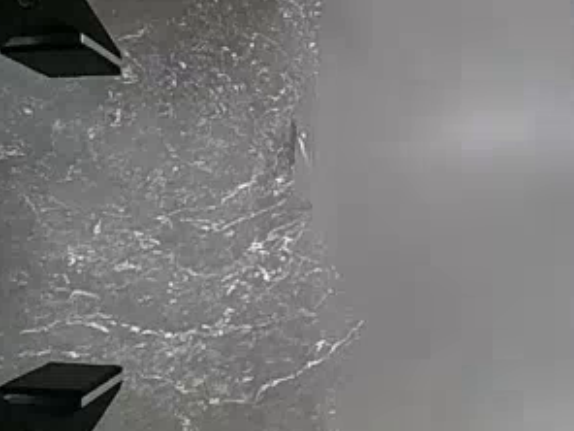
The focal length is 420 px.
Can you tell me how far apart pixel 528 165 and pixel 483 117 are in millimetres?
62

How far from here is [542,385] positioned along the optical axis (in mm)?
313

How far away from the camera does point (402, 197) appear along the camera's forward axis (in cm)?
29.8

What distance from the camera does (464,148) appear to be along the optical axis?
0.330 metres

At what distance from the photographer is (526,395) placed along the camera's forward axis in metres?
0.306

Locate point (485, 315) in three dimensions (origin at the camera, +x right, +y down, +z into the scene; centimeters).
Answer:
(15.1, 7.6, 30.7)

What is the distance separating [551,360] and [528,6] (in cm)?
33.1

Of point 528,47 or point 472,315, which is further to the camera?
point 528,47

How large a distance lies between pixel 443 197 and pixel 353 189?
0.079 m

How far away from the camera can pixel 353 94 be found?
0.297 metres

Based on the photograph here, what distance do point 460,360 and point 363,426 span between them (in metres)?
0.089

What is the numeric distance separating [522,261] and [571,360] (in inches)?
3.68

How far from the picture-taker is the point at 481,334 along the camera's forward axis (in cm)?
30.2

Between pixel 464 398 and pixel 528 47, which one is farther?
pixel 528 47

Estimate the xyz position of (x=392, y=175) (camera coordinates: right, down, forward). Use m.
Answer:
(0.076, -0.029, 0.297)

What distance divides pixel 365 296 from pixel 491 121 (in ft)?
0.645

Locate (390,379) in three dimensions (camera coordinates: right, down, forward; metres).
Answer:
(0.067, 0.106, 0.267)

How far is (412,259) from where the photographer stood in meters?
0.291

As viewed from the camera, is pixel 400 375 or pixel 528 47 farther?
pixel 528 47

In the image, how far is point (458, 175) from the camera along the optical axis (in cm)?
32.2

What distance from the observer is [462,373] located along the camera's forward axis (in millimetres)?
289
